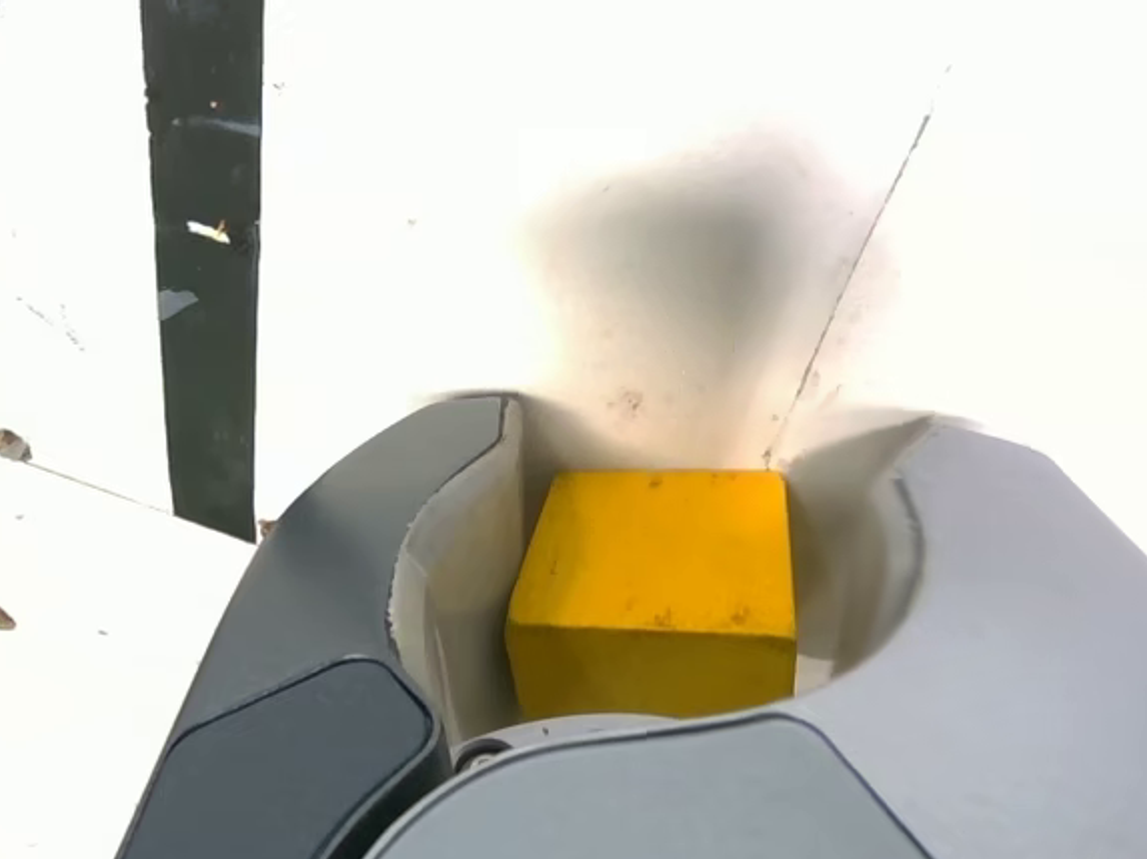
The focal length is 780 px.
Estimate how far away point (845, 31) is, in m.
0.097
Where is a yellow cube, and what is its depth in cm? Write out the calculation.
Pixel: (657, 593)
Edges: (512, 596), (794, 589)
Span in the image = √((794 - 512)² + (596 - 589)²) = 282 px
Physical span ≈ 4.0 cm
Distance from the camera = focal length × physical span / span in the image = 780 × 4.0 / 282 = 11.1 cm
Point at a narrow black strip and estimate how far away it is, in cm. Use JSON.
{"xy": [205, 259], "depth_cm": 13.6}
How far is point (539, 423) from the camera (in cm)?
13.9
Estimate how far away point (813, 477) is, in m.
0.132
